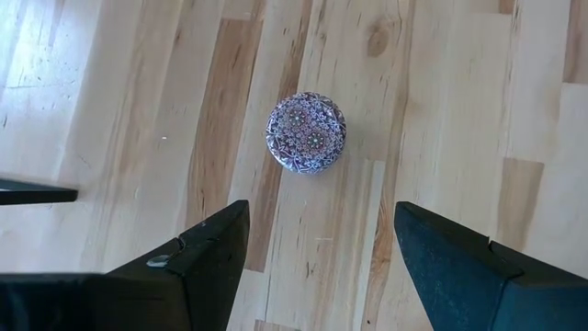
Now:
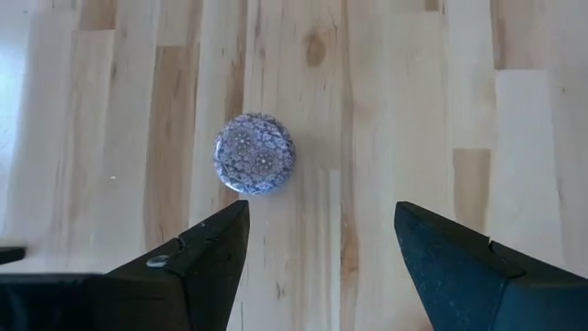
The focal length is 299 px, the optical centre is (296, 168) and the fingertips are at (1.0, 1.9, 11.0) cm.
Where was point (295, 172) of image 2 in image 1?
[341, 157]
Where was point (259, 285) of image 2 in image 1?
[290, 263]
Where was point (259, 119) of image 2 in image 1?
[316, 99]
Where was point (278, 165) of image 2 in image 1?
[329, 146]
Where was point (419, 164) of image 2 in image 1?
[467, 168]
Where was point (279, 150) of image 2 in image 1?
[332, 132]
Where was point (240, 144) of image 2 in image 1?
[294, 121]
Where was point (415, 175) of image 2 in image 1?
[461, 179]
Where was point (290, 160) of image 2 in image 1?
[341, 143]
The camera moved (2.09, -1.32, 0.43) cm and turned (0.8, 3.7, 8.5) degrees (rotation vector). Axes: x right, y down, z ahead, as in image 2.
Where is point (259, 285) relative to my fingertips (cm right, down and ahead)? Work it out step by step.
Match in image 1: (290, 263)
Lens distortion: small
Without the rotation = (290, 263) rotated by (-0.8, -3.7, -8.5) degrees = (285, 269)
Parallax in x = 285 − 259 = 26 px
Pixels from centre = 285 − 296 = -11 px
Depth = (focal length × move right − pixels from centre × move ahead) ÷ parallax = (299 × 2.09 − (-11) × 0.43) ÷ 26 = (624.91 − (-4.73)) ÷ 26 = 629.64 ÷ 26 = 24.2 cm
Right of the camera = (x − centre x) × depth ÷ focal length = (259 − 296) × 24.2 ÷ 299 = -3.0 cm
Down from the camera = (y − centre y) × depth ÷ focal length = (285 − 168) × 24.2 ÷ 299 = 9.5 cm
Offset = (right, down, depth) − fingertips = (-3.0, 9.5, 24.2) − (1.0, 1.9, 11.0) = (-4.0, 7.6, 13.2) cm
Between the fingers? no
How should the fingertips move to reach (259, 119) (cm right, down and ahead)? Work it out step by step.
Match in image 1: (316, 99)
Lens distortion: small
Without the rotation = (316, 99) rotated by (-0.8, -3.7, -8.5) degrees = (287, 103)
Parallax in x = 287 − 259 = 28 px
Pixels from centre = 287 − 296 = -9 px
Depth = (focal length × move right − pixels from centre × move ahead) ÷ parallax = (299 × 2.09 − (-9) × 0.43) ÷ 28 = (624.91 − (-3.87)) ÷ 28 = 628.78 ÷ 28 = 22.5 cm
Right of the camera = (x − centre x) × depth ÷ focal length = (259 − 296) × 22.5 ÷ 299 = -2.8 cm
Down from the camera = (y − centre y) × depth ÷ focal length = (119 − 168) × 22.5 ÷ 299 = -3.7 cm
Offset = (right, down, depth) − fingertips = (-2.8, -3.7, 22.5) − (1.0, 1.9, 11.0) = (-3.8, -5.6, 11.5) cm
Between the fingers? no
